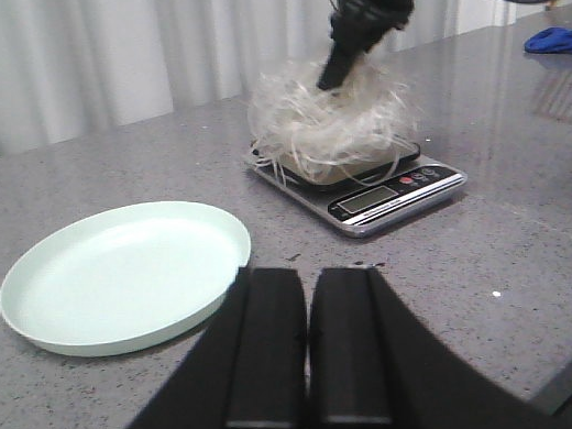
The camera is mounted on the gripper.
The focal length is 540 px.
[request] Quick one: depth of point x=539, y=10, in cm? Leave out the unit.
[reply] 125.2
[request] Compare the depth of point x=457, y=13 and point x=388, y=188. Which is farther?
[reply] point x=457, y=13
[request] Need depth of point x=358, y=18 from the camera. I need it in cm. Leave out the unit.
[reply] 41.8
